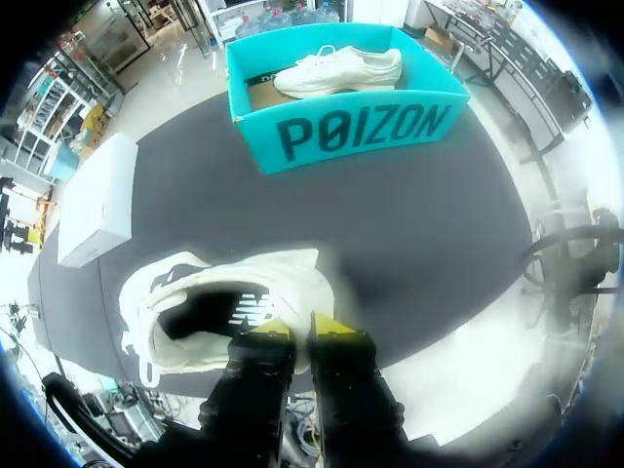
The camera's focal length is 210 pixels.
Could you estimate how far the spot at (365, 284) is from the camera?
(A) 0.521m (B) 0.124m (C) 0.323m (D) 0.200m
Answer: C
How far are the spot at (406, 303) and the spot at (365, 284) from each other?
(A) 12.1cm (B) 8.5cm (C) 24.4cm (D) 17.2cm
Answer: B
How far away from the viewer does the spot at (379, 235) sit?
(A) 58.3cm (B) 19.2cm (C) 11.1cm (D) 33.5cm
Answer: D
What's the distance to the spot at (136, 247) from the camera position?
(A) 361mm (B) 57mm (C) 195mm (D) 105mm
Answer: A
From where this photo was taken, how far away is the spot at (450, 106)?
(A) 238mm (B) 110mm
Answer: A
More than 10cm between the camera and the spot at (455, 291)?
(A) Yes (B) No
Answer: A
